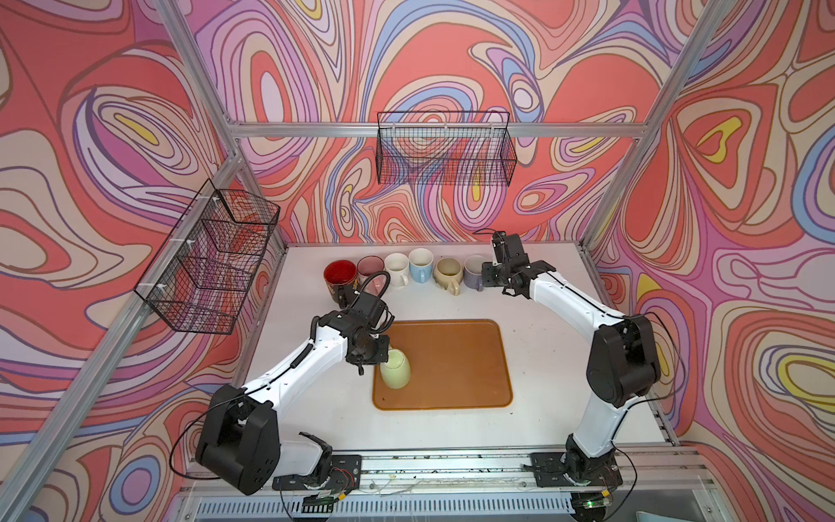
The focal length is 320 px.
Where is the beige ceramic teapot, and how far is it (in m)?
(448, 269), 1.110 m
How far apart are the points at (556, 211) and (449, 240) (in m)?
0.407
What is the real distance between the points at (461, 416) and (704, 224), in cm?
74.7
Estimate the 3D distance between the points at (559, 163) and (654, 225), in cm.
33.1
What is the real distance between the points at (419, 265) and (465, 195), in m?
0.305
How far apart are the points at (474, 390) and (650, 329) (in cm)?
48.7
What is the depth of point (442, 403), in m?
0.852
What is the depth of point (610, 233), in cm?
112.6
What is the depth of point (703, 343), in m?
0.749
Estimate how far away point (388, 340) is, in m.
0.762
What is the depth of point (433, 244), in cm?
126.7
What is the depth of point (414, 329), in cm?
98.1
